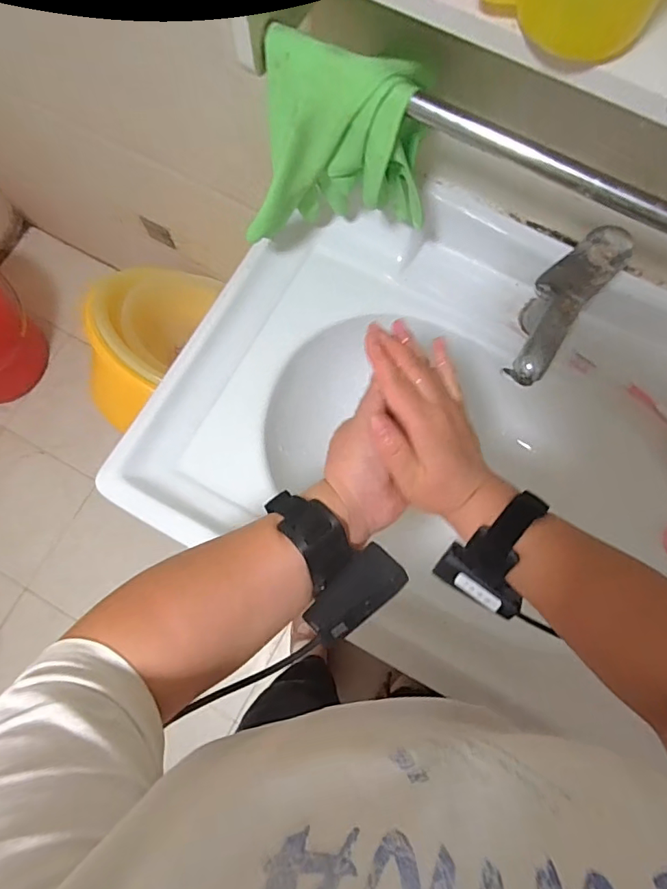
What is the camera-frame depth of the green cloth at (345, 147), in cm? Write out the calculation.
Edge pixels: (273, 23), (271, 237)
True size parallel to the image plane ≈ 19.2 cm
Size in pixels = √((273 − 271)² + (237 − 23)²) = 214 px
Focal length ≈ 510 px
Distance = focal length × true size ÷ size in pixels = 510 × 19.2 ÷ 214 = 45.8 cm
